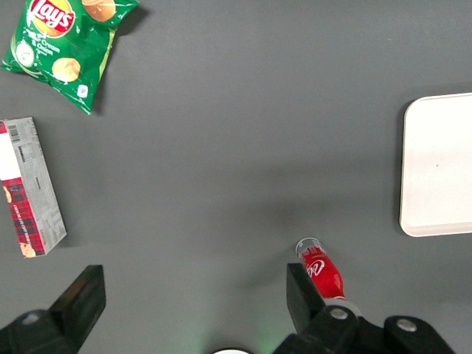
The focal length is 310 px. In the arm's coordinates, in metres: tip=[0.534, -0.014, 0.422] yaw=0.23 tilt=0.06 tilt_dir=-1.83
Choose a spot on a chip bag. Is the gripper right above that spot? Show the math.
Chip bag: pixel (62, 39)
Where the gripper would land: (214, 143)
Error right in the image ≈ -0.222 m
Error up in the image ≈ 0.171 m
Image right, in the arm's axes = (cos(yaw), sin(yaw)) = (cos(0.23), sin(0.23)) = (0.974, 0.228)
Image up, in the arm's axes = (-sin(yaw), cos(yaw)) = (-0.228, 0.974)
Move = error right × image right + error up × image up = -0.222 × (0.974, 0.228) + 0.171 × (-0.228, 0.974) = (-0.255, 0.116) m
Goal = tip + move = (0.534, -0.014) + (-0.255, 0.116) = (0.279, 0.102) m
Length of the move = √((-0.255)² + 0.116²) = 0.280 m
Lined up (within 0.02 m)? 0.280 ≥ 0.02, so no
